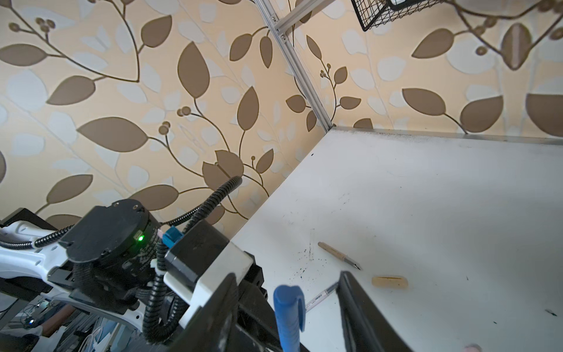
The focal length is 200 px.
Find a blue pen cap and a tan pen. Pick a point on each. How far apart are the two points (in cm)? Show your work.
Blue pen cap: pixel (288, 294), depth ≈ 8.1 cm
Tan pen: pixel (339, 254), depth ≈ 44.7 cm
Difference in the image plane ≈ 17.4 cm
Depth difference = 44.7 − 8.1 = 36.6 cm
Total distance = √(difference in the image plane² + depth difference²) = √(17.4² + 36.6²) = 40.5 cm
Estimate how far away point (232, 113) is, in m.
0.728
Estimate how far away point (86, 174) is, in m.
0.564
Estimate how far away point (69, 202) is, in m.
0.559
